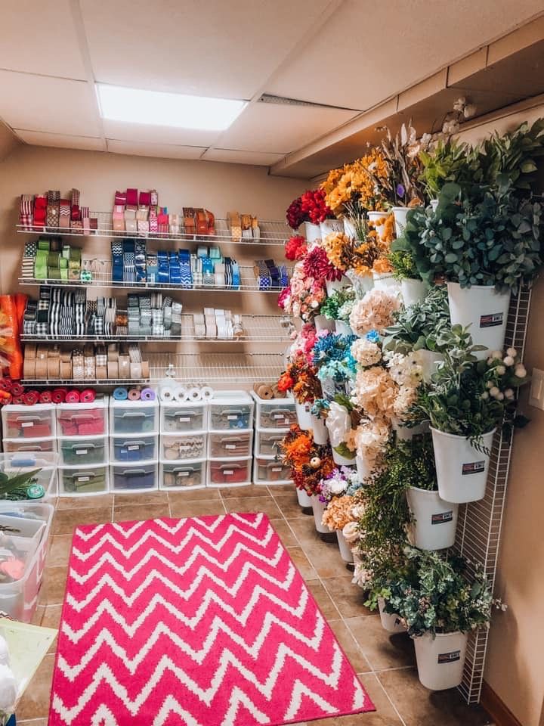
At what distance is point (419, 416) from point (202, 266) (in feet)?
8.39

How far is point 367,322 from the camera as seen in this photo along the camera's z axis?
2.34 m

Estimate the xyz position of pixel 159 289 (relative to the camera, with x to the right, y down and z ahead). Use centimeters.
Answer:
(-86, -56, 425)

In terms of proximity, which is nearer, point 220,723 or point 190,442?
point 220,723

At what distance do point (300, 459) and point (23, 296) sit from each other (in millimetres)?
2294

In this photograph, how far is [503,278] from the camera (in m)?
1.87

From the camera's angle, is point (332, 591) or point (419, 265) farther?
point (332, 591)

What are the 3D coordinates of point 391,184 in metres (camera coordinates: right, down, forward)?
(0.49, -0.73, 2.29)

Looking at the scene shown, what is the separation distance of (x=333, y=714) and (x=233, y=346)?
112 inches

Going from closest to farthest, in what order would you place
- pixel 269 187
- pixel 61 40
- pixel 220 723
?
pixel 61 40
pixel 220 723
pixel 269 187

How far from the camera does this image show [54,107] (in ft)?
9.14

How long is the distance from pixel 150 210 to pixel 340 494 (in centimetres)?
247

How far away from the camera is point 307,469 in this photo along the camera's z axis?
11.1 ft

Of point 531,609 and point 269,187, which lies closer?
point 531,609

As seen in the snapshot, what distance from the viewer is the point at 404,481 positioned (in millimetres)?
2197

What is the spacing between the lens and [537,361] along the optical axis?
2.00m

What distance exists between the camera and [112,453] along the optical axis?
161 inches

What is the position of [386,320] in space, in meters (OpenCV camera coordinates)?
(0.48, -0.18, 2.31)

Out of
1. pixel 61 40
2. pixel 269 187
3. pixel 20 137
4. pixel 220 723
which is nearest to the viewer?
pixel 61 40

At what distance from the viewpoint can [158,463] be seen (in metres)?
4.19

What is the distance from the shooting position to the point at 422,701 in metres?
2.35

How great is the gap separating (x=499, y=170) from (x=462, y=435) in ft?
2.94

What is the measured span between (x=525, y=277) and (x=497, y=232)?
0.62 ft
